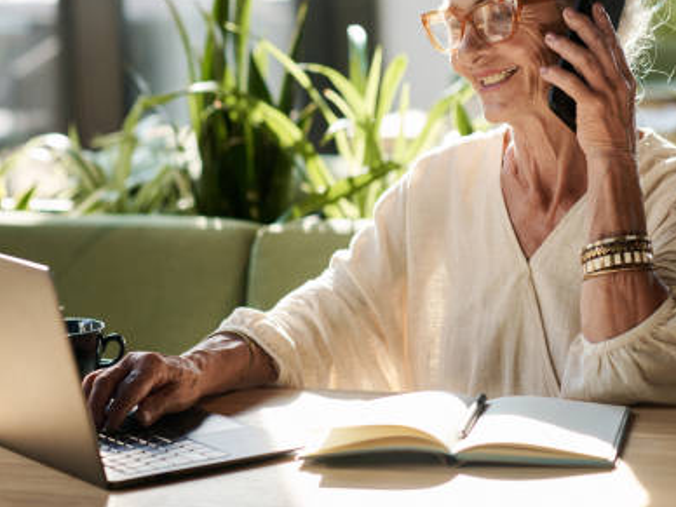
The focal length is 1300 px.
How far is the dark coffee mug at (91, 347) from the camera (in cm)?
151.0
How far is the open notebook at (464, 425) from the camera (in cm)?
129.4
